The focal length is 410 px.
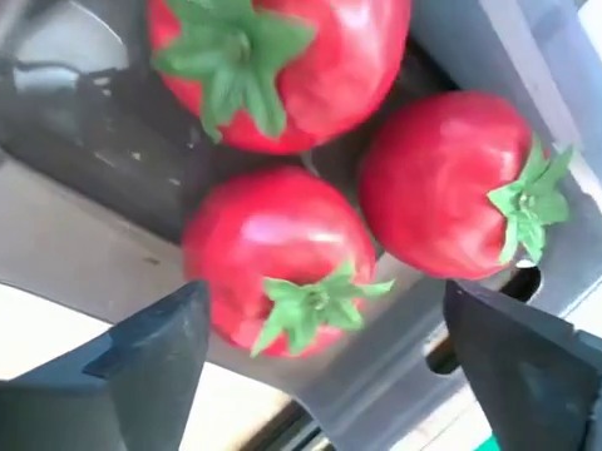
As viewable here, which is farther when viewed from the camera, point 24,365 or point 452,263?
point 24,365

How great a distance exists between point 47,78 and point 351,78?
0.106 meters

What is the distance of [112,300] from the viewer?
0.183 m

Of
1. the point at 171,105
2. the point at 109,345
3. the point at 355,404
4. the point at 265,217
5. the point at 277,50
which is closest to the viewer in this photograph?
the point at 109,345

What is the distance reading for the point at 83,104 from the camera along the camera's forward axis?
0.145 m

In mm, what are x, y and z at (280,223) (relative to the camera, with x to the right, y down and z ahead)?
(-7, -1, 132)

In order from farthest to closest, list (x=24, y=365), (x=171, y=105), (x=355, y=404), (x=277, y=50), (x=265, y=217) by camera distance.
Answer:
1. (x=355, y=404)
2. (x=24, y=365)
3. (x=171, y=105)
4. (x=265, y=217)
5. (x=277, y=50)

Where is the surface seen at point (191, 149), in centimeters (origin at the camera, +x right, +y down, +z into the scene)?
(-4.4, -3.1, 16.4)

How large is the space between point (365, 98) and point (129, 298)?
0.139 meters

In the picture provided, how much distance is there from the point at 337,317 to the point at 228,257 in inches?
1.82

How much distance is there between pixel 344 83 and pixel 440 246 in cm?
7.5

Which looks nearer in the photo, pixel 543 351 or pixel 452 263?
pixel 543 351

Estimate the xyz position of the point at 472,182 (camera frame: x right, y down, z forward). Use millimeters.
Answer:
(59, -15, 141)

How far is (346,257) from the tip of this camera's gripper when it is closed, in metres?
0.032

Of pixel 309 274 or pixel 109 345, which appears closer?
pixel 109 345

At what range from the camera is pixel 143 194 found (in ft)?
0.545

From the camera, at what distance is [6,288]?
167 mm

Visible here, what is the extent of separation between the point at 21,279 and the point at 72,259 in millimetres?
22

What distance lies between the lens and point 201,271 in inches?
5.35

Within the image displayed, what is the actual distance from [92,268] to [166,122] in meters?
0.072

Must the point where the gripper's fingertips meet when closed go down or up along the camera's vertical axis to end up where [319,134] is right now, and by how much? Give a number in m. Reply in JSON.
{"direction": "up", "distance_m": 0.046}

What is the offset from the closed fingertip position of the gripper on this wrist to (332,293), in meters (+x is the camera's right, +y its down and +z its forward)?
(0.002, 0.005, 0.033)

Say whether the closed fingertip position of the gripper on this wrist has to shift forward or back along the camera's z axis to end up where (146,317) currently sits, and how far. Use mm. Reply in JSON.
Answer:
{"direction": "back", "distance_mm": 31}

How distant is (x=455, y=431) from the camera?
311 millimetres

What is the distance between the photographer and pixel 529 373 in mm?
74

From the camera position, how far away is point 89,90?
14.3 cm

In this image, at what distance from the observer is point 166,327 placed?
0.074m
